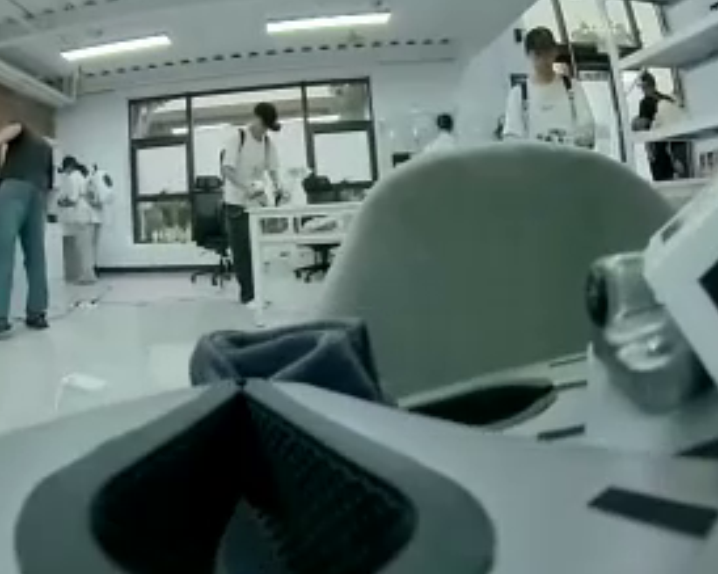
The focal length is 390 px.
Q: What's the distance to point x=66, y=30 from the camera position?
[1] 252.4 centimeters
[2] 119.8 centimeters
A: 1
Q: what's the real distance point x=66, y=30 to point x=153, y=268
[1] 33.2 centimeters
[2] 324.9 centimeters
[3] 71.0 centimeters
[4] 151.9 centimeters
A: 2
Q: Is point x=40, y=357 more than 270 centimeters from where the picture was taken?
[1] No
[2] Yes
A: 1
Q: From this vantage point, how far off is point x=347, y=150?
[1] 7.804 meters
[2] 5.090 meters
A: 2
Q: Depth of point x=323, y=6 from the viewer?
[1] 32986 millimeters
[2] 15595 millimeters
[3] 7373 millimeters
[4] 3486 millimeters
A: 4
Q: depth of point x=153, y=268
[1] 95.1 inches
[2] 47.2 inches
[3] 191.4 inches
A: 3
